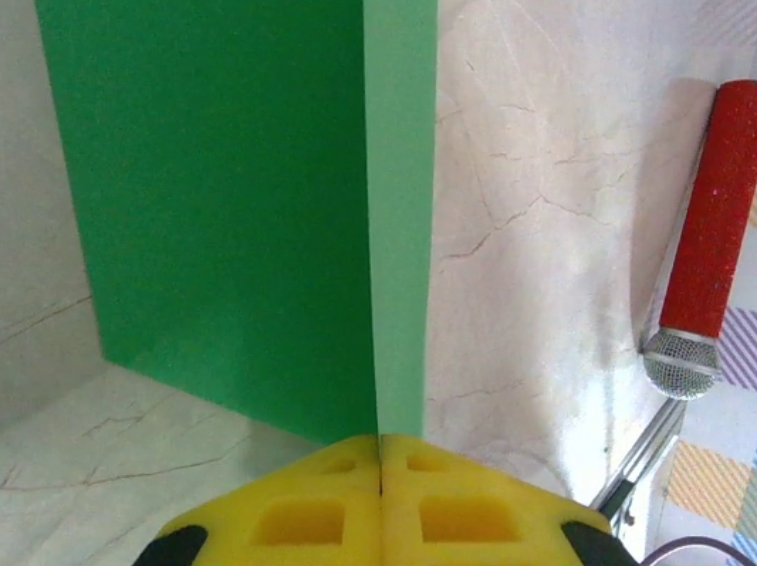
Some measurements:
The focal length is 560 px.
the green paper near (x=205, y=43) offset from the jaw tips along pointing direction	1.2 centimeters
gripper centering move for the green paper near (x=205, y=43)	left: 2.4 centimeters / up: 6.5 centimeters
